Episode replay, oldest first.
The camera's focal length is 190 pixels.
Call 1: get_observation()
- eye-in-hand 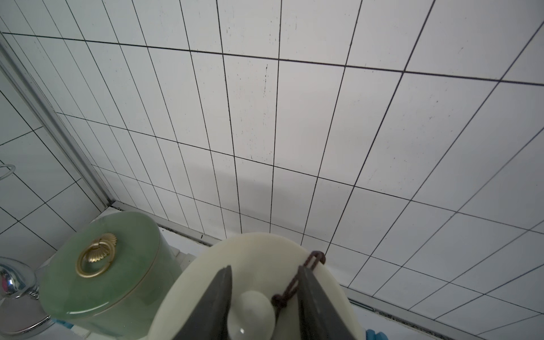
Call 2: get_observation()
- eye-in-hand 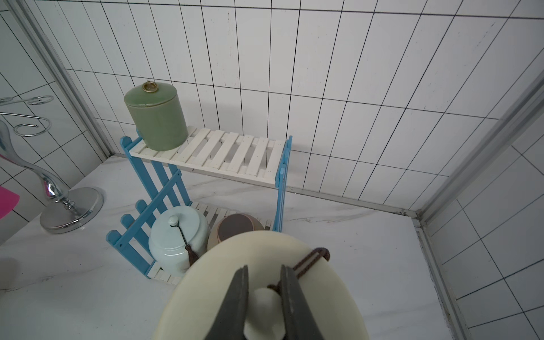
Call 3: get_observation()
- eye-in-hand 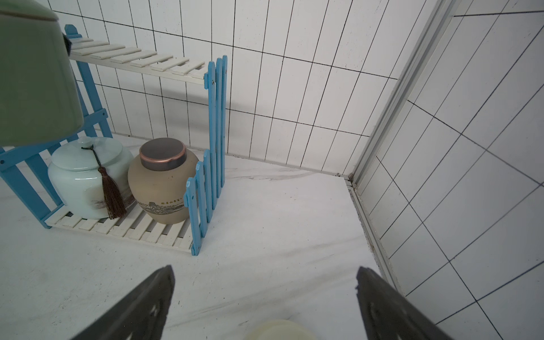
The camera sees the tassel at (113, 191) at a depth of 33.3 centimeters.
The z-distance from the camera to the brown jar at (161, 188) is 30.9 centimeters.
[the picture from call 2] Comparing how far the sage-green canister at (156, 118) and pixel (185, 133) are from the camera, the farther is pixel (185, 133).
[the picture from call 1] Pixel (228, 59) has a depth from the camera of 25.8 centimeters.
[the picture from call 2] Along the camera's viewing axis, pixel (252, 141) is 36.9 centimeters out.
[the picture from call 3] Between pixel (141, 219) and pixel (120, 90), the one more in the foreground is pixel (141, 219).
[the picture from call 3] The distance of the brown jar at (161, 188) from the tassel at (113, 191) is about 10.2 centimeters.
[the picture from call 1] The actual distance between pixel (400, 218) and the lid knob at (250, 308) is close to 31.5 centimeters.
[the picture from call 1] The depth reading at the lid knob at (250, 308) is 8.2 centimeters.
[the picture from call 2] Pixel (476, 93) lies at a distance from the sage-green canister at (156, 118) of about 60.9 centimeters.
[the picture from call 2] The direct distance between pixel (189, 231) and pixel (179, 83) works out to 39.3 centimeters.
